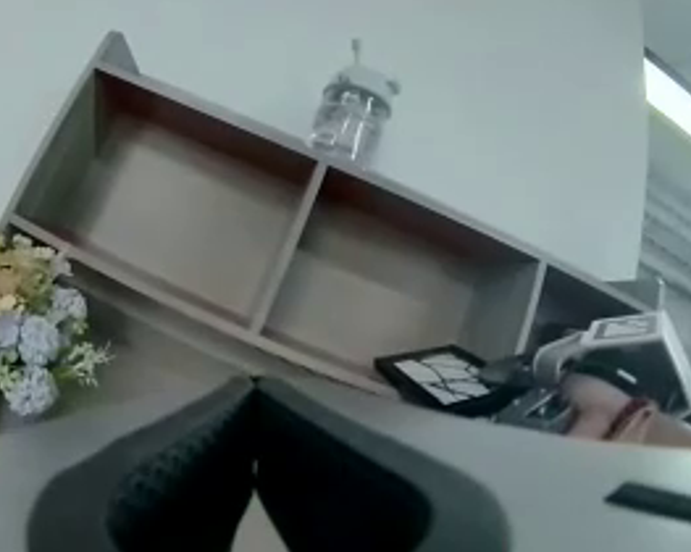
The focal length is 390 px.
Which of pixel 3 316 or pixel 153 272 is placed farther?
pixel 153 272

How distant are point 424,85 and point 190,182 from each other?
0.419 meters

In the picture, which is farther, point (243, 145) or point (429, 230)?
point (429, 230)

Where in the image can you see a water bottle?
(350, 111)

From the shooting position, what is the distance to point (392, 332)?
596 mm

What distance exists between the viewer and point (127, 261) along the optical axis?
19.41 inches

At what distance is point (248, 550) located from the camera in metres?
0.537

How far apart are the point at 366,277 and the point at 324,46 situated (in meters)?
0.379

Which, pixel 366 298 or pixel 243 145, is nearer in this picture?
pixel 243 145

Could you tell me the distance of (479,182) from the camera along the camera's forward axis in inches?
25.44

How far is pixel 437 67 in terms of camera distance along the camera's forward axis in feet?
2.083

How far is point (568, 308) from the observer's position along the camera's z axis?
660 mm

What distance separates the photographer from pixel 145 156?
49.8 centimetres

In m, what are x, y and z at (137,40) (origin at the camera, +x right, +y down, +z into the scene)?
(-0.321, -0.370, 0.494)

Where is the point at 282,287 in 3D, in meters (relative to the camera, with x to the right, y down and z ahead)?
(-0.086, 0.018, 0.553)

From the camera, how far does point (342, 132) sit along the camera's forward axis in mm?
471

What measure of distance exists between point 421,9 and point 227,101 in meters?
0.409

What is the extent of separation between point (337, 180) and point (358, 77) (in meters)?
0.137
